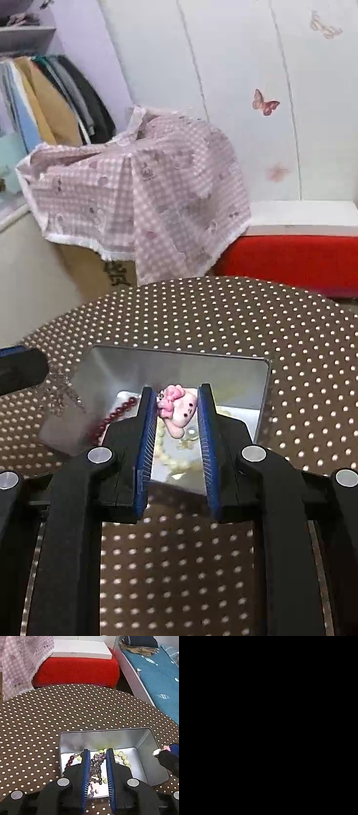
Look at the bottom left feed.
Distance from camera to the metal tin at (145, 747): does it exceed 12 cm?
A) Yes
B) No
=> A)
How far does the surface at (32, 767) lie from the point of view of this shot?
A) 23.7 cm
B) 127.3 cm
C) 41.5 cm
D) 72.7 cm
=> A)
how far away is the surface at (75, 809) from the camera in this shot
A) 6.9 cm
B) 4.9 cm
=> A)
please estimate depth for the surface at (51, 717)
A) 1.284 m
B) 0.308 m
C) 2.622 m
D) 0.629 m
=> B)
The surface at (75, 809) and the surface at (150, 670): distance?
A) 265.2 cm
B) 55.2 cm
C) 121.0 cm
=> C)
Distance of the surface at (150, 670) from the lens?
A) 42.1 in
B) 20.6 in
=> A)
